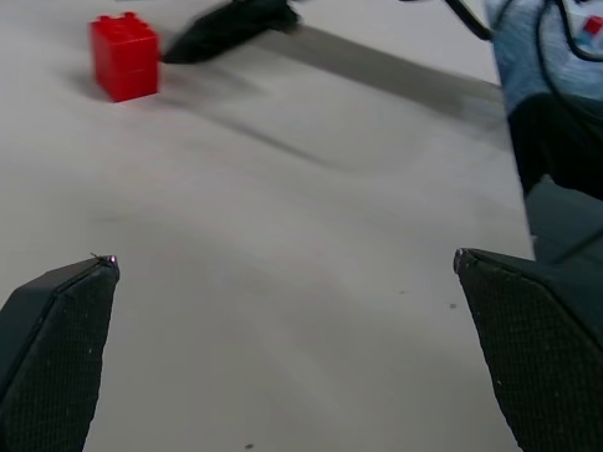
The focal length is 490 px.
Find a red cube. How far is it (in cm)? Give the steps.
Pixel: (124, 41)
Edge pixels: (121, 17), (130, 98)
Span in the image = √((130 − 121)² + (98 − 17)²) = 81 px
Physical span ≈ 4.6 cm
Distance = focal length × physical span ÷ span in the image = 490 × 4.6 ÷ 81 = 27.8 cm
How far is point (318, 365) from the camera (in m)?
0.186
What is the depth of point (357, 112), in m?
0.324
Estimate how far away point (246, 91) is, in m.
0.321
